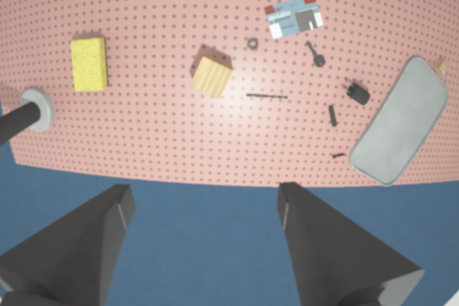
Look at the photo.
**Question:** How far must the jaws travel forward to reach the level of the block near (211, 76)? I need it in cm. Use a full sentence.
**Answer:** Measured along the approach axis, the fingertips are short of the block near (211, 76) by 27 cm.

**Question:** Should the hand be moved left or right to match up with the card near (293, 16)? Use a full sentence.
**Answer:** To bring the tool in line with the card near (293, 16), nudge it right.

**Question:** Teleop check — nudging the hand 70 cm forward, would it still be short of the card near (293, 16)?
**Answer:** No.

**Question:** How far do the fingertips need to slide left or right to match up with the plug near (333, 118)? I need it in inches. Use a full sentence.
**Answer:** Compared with the fingertips, the plug near (333, 118) sits off to the side by 8 in to the right.

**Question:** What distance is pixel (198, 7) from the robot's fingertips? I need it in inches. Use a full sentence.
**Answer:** The distance from the fingertips to pixel (198, 7) is 13 in.

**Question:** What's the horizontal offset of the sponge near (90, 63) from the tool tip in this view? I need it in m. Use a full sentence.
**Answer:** Lining my fingers up with the sponge near (90, 63) takes a sideways move of 0.20 m to the left.

